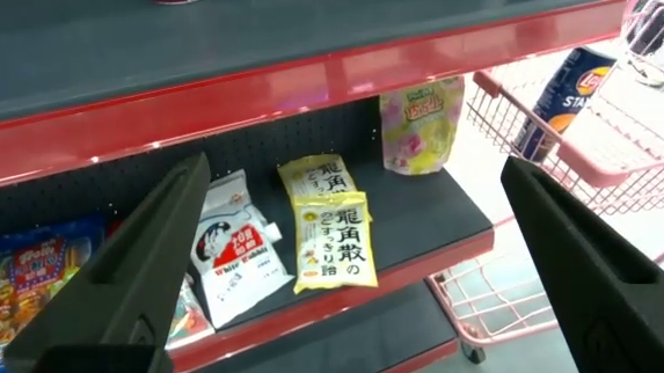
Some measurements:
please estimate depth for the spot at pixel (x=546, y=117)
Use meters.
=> 0.606 meters
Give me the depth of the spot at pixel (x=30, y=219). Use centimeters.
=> 62.1 centimeters
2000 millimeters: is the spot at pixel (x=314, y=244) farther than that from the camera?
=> no
